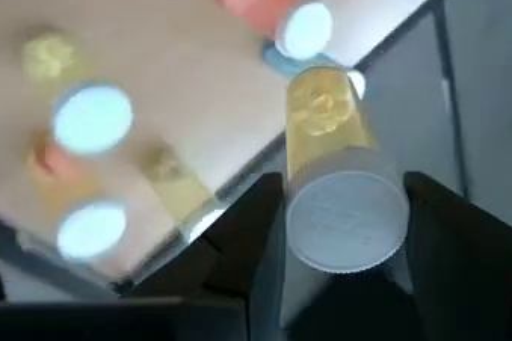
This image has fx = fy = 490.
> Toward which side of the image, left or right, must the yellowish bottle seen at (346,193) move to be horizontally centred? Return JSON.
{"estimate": "left"}
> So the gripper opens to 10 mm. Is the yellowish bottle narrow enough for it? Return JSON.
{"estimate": false}
